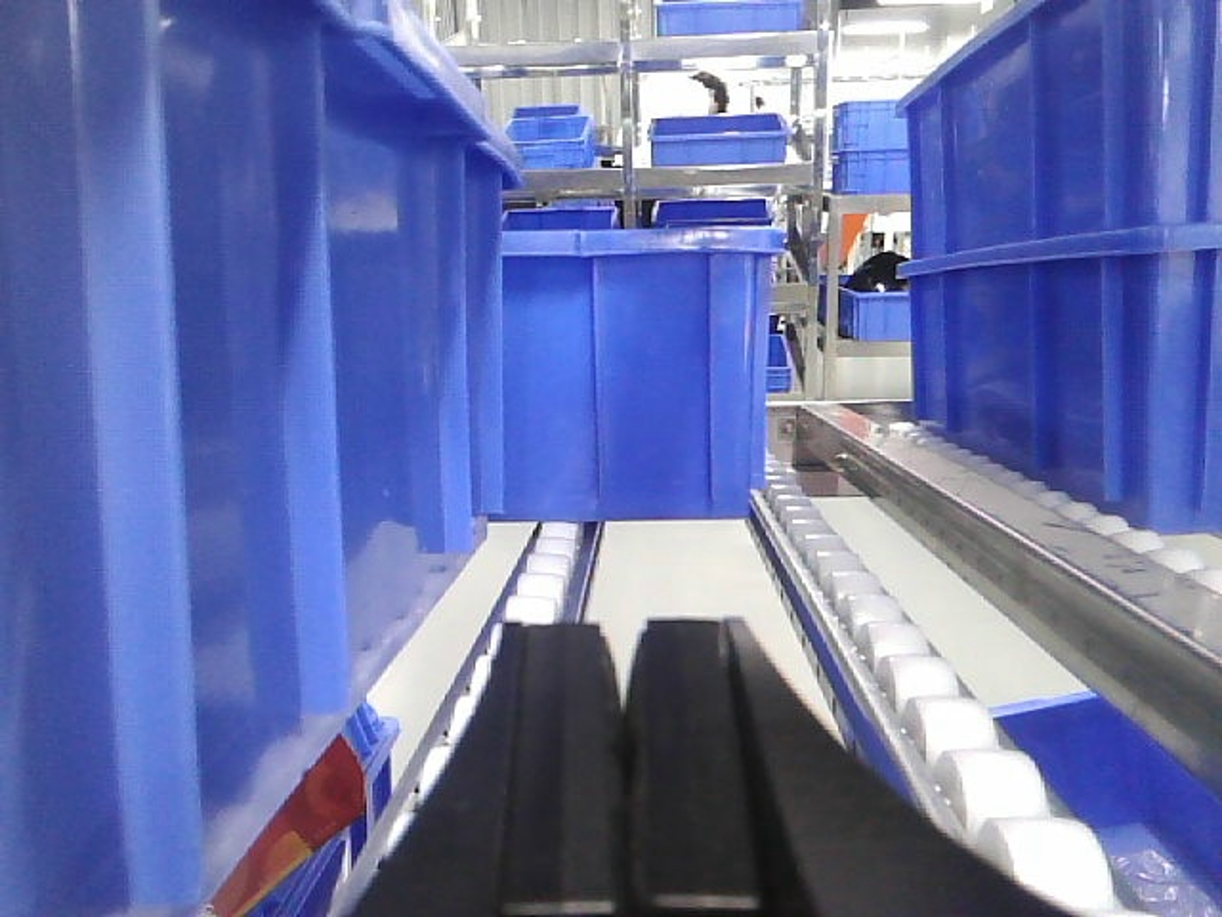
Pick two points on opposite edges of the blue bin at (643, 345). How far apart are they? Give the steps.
Actual size ~ 17.0 cm
Endpoints: (643, 233), (645, 517)
Size in the image = sqrt((645 - 643)**2 + (517 - 233)**2) = 284 px
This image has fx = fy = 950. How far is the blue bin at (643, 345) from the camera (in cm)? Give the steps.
Distance = focal length * actual size / size in the image = 950 * 17.0 / 284 = 56.9 cm
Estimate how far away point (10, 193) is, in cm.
13.9
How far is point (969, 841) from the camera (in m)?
0.330
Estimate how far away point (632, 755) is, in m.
0.088
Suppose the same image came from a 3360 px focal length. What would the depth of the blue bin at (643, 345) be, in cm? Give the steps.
Distance = focal length * actual size / size in the image = 3360 * 17.0 / 284 = 201.1 cm
